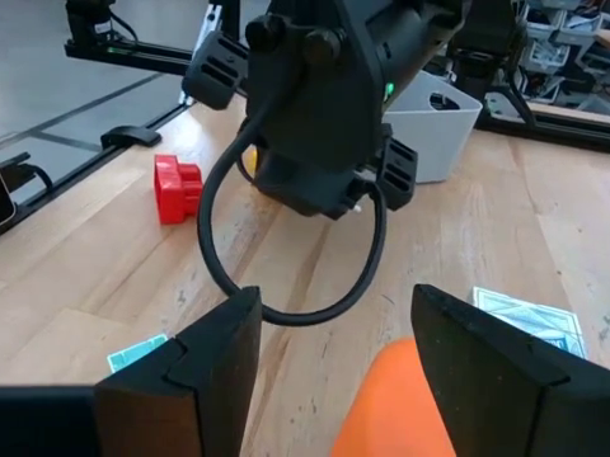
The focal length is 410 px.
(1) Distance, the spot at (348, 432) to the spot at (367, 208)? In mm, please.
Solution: Approx. 269 mm.
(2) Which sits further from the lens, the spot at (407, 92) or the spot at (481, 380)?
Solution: The spot at (407, 92).
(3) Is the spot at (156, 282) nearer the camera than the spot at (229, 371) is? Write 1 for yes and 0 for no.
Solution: 0
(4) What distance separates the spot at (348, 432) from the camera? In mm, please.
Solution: Approx. 130 mm.
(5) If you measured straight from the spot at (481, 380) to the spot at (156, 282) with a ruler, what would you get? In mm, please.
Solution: Approx. 244 mm.
